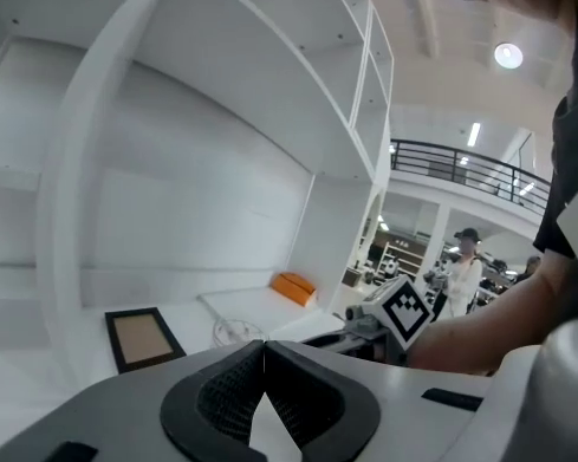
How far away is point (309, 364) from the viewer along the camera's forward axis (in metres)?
0.070

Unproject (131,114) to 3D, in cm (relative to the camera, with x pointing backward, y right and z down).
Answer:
(-23.5, -28.3, -23.8)

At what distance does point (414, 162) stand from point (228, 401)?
4617 millimetres

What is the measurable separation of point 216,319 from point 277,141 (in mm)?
526

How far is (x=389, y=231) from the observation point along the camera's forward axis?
4.938 metres

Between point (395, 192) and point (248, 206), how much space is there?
3.797 m

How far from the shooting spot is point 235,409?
0.187ft

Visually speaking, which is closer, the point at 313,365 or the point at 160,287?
the point at 313,365

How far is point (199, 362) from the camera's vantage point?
6.2 centimetres

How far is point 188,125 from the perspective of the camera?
332 millimetres

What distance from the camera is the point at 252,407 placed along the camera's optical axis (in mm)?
69

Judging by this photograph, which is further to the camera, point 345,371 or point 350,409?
point 345,371

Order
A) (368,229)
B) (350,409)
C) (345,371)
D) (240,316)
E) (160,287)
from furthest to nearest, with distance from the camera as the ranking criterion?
(368,229), (240,316), (160,287), (345,371), (350,409)

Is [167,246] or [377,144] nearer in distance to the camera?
[167,246]

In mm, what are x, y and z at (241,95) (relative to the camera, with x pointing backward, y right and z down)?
(-325, -88, -288)

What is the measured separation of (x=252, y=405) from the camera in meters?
0.070

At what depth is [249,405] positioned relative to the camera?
0.067 meters

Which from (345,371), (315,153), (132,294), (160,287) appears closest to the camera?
(345,371)

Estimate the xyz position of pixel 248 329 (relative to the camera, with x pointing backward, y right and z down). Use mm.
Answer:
(-368, -89, 228)

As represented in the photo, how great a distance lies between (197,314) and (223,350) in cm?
35.2

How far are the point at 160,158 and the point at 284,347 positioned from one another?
40.3cm

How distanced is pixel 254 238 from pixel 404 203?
4236 mm

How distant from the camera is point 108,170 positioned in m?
0.227
